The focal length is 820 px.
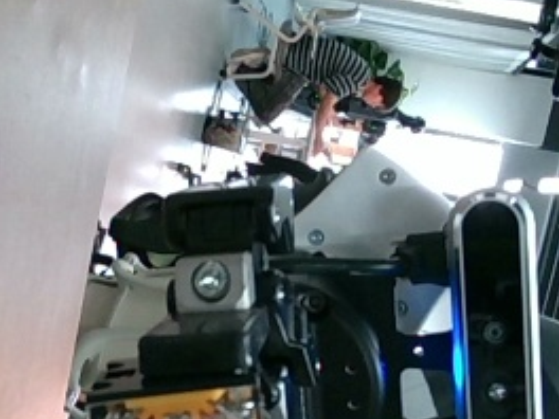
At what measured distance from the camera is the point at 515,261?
0.932 feet

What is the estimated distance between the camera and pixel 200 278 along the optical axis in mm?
236

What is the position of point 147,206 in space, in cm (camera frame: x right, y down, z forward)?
(-5.4, -0.1, 33.0)

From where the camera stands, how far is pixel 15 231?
3.868ft

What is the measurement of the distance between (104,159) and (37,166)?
320 mm

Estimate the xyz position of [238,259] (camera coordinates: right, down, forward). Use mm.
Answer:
(-12, 15, 240)

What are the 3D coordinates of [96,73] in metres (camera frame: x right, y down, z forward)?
(-0.311, -0.229, 1.392)

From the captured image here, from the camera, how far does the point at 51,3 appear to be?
1162 millimetres

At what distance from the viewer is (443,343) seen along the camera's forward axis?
30.2 centimetres

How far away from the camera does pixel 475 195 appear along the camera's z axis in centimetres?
28.7

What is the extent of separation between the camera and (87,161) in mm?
1436

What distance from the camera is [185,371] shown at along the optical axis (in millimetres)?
193

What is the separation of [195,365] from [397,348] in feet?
0.42

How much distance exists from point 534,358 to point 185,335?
0.449 feet

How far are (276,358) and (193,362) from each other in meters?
0.04

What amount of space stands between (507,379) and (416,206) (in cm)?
8.9

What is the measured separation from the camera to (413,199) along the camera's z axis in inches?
13.63
